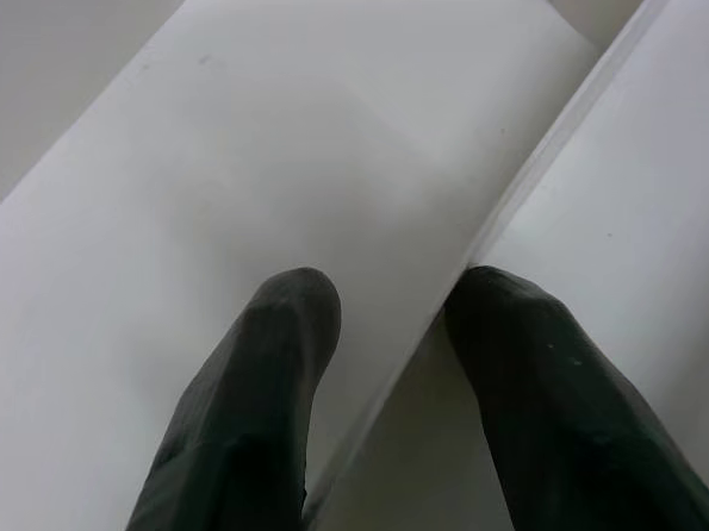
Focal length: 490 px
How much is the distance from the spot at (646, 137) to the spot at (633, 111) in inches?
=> 0.3 in.
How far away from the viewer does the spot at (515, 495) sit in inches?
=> 2.8 in.
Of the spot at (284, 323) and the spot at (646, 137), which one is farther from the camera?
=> The spot at (646, 137).
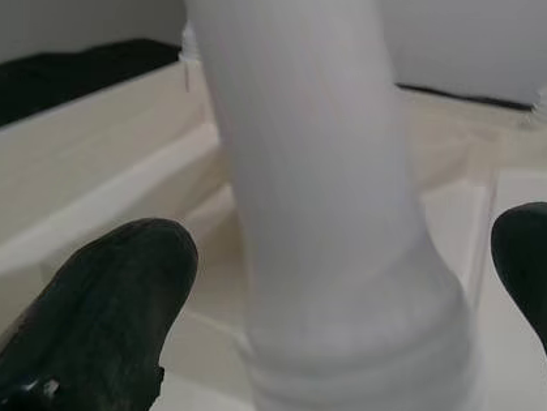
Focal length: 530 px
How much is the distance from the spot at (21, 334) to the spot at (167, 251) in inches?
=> 1.1 in.
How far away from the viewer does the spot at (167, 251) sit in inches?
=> 3.5 in.
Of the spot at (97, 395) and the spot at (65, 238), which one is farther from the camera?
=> The spot at (65, 238).
